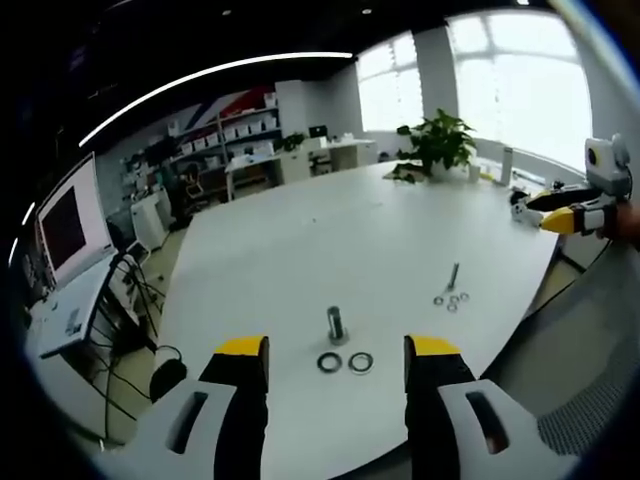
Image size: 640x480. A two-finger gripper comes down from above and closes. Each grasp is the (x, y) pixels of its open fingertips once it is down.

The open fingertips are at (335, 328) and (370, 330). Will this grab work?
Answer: No

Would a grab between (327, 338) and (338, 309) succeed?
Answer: Yes

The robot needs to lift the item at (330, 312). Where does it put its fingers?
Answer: [[324, 330], [345, 316]]

